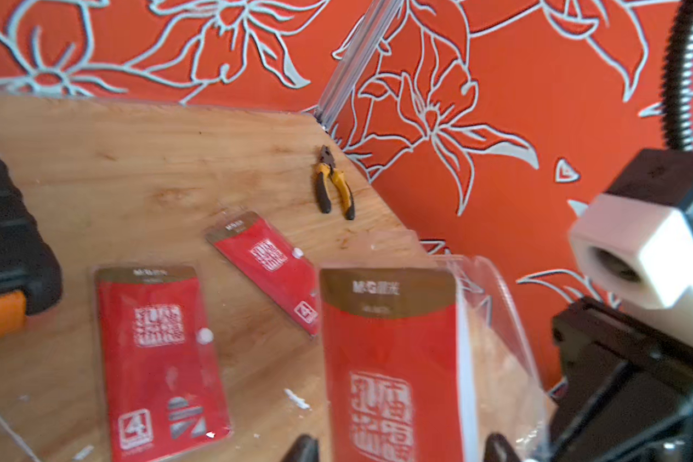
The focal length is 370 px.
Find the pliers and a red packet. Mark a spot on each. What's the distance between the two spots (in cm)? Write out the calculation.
Pliers: pixel (325, 167), depth ~ 62.1 cm
Red packet: pixel (168, 412), depth ~ 28.2 cm
Difference in the image plane ~ 24.6 cm
Depth difference = 62.1 - 28.2 = 33.9 cm
Total distance = sqrt(difference in the image plane**2 + depth difference**2) = sqrt(24.6**2 + 33.9**2) = 41.9 cm
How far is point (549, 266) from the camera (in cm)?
65.7
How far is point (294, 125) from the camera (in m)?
0.69
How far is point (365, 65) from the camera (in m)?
0.75
